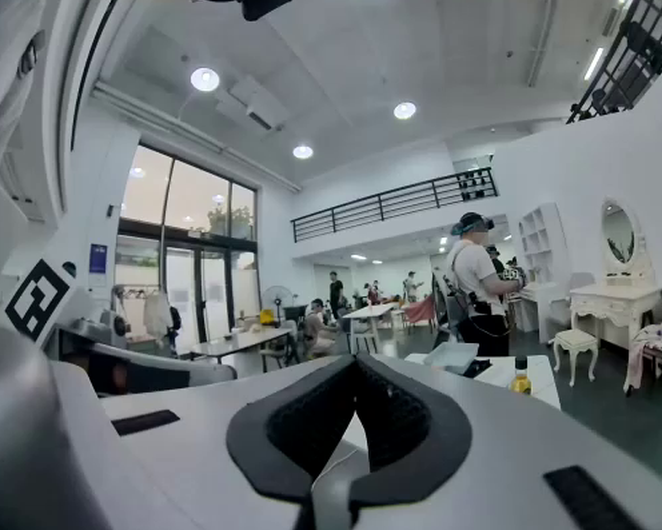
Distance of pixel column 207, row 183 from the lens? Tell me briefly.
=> Looks like 14.1 feet.
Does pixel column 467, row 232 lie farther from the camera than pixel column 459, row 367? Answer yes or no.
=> yes
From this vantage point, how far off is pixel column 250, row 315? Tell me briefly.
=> About 15.8 feet.
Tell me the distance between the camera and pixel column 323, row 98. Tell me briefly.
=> Close to 11.7 feet.
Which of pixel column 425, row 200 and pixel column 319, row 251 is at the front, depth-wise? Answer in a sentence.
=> I'd say pixel column 425, row 200.
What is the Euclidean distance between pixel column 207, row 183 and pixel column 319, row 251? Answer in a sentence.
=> I'd say 11.0 feet.
